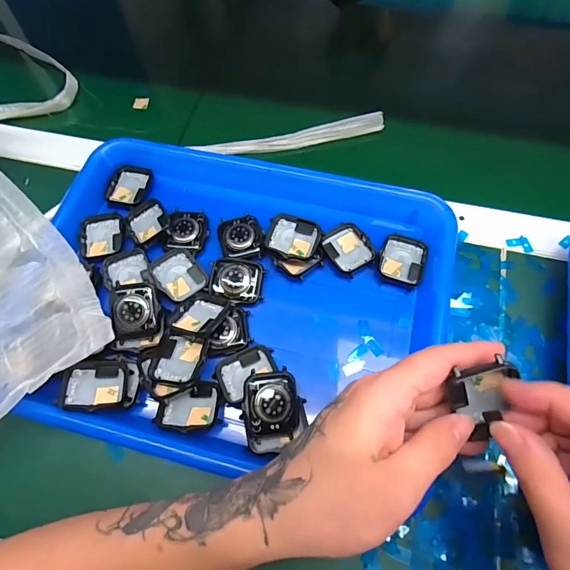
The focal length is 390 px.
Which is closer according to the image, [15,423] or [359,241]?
[15,423]

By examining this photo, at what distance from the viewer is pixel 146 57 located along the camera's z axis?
1.829 m

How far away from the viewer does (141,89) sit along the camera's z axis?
6.197 ft

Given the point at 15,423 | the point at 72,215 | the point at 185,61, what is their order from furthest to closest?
the point at 185,61 → the point at 72,215 → the point at 15,423

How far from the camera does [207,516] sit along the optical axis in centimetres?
18.8

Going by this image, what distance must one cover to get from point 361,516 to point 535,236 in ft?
0.975

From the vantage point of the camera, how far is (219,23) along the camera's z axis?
2120 mm

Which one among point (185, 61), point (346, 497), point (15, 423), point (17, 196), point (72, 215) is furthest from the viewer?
point (185, 61)

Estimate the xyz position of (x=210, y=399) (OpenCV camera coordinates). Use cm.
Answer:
(-5.5, 8.5, 28.9)

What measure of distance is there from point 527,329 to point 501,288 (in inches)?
1.48

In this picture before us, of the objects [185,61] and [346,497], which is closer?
[346,497]

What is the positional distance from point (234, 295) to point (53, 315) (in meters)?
0.132

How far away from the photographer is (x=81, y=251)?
33.4 cm

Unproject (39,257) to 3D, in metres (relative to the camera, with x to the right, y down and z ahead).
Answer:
(-0.186, -0.021, 0.295)

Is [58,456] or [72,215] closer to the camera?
[58,456]

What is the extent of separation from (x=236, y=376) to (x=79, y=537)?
13.2 centimetres

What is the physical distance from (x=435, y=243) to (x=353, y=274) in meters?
0.073

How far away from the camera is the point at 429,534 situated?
0.846ft

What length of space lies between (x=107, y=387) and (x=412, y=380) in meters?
0.219

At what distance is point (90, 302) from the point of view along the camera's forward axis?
0.896ft

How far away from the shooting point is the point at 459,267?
0.333 metres

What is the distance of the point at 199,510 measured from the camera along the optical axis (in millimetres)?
191

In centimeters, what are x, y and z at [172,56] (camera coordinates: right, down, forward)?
(-56.7, -115.6, 196.4)
